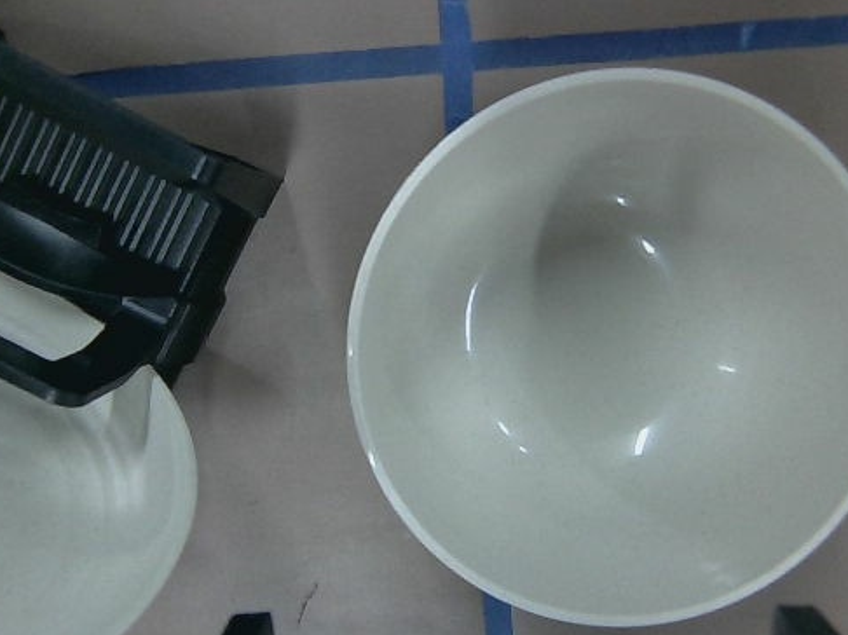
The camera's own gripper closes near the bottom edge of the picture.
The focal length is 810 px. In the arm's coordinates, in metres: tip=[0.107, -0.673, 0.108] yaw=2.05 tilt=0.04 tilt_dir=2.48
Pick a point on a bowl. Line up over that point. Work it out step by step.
Bowl: at (627, 342)
Spot straight below the gripper: (485, 486)
Gap right in the picture ~ 0.054 m
Gap up in the picture ~ 0.041 m
Picture right, in the arm's axes = (cos(yaw), sin(yaw)) = (cos(2.05), sin(2.05)) = (-0.461, 0.887)
Picture up, in the arm's axes = (-sin(yaw), cos(yaw)) = (-0.887, -0.461)
Move = gap right * picture right + gap up * picture up = 0.054 * (-0.461, 0.887) + 0.041 * (-0.887, -0.461) = (-0.061, 0.029) m
Target = tip + move = (0.107, -0.673) + (-0.061, 0.029) = (0.046, -0.644) m
Distance to move = sqrt((-0.061)**2 + 0.029**2) = 0.068 m
Lined up to begin with (within 0.02 m)? 0.068 >= 0.02, so no
